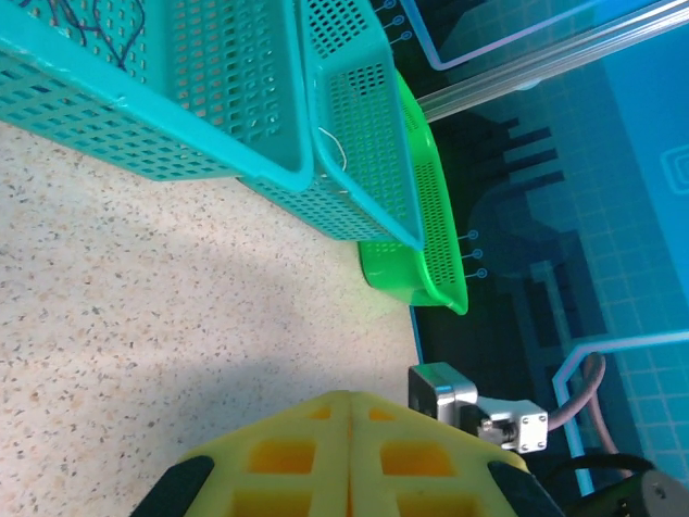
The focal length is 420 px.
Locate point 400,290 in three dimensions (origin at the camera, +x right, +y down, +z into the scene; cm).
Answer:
(7.9, 4.5, 60.0)

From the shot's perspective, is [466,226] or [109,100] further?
[466,226]

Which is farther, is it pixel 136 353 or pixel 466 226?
pixel 466 226

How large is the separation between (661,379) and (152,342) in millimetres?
694

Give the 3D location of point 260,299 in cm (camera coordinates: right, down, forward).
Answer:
(-7.4, 3.6, 37.1)

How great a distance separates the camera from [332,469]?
2.40 inches

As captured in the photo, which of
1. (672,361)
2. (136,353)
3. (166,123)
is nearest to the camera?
(166,123)

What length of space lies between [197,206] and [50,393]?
166mm

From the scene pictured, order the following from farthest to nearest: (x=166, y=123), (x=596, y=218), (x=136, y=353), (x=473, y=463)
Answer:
1. (x=596, y=218)
2. (x=136, y=353)
3. (x=166, y=123)
4. (x=473, y=463)

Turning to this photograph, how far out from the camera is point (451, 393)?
210mm

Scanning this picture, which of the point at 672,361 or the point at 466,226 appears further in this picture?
the point at 466,226

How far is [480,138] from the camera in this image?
80.3 cm

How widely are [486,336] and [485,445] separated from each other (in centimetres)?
71.4

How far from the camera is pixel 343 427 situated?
73 mm

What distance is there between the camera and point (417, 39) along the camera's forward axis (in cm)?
68.3

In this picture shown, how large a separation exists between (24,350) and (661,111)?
860 mm

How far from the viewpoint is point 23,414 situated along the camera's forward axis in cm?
19.1

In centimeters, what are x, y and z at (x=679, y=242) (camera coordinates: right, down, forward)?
(50.7, -2.4, 63.2)

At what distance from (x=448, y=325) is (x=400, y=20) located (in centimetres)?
51.4

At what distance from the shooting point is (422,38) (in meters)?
0.682

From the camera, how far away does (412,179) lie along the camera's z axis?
1.776 ft

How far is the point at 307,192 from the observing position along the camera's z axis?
38.2cm

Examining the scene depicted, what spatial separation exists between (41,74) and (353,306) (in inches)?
16.62
